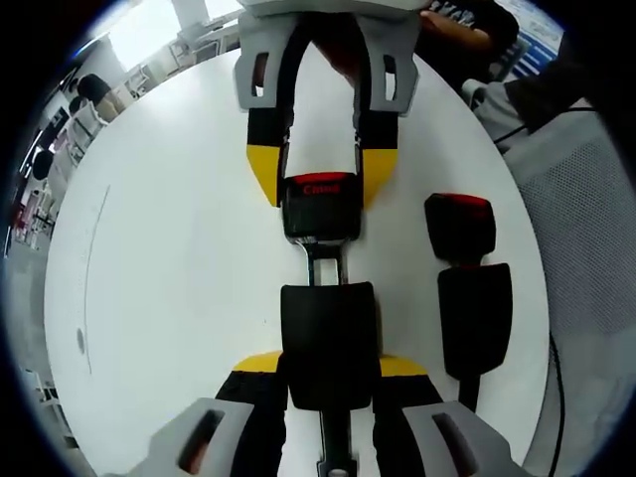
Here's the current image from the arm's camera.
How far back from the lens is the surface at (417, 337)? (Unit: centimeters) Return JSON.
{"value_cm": 12.6}
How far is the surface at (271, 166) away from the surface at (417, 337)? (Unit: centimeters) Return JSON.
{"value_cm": 14.3}
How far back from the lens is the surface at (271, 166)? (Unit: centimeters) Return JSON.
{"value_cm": 11.3}
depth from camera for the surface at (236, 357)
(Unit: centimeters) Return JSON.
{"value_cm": 12.5}
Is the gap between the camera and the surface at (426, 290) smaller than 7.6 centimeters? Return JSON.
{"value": false}
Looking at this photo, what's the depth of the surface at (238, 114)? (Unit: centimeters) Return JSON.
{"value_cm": 19.3}
